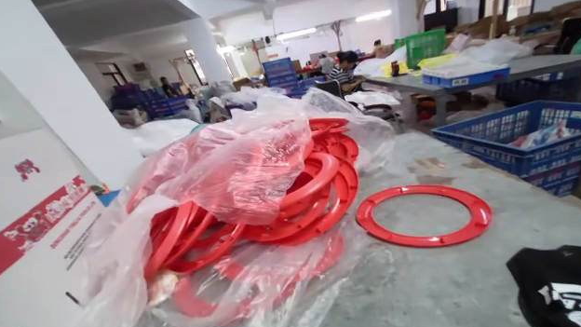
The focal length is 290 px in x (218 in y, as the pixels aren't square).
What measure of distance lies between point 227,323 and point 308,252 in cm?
21.5

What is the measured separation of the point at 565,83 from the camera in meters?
2.771

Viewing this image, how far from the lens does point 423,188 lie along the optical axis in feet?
2.625

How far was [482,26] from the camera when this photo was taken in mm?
3995

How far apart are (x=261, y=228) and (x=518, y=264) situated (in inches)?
20.56

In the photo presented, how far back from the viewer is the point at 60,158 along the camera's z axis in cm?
64.2

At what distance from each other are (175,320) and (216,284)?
111 millimetres

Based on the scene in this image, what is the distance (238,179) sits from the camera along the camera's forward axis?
25.59 inches

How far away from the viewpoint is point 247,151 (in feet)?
2.384

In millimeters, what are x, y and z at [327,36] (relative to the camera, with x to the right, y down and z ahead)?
(716, -3241, 6059)

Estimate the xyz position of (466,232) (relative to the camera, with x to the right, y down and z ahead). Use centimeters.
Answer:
(37.2, 19.4, 60.2)

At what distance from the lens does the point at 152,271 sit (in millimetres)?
556

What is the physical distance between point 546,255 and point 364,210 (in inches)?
14.53

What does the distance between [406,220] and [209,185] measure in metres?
0.475

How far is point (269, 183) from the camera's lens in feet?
2.109

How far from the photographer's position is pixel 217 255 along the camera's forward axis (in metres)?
0.624

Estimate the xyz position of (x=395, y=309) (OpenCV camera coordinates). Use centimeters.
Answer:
(17.4, 31.9, 45.6)
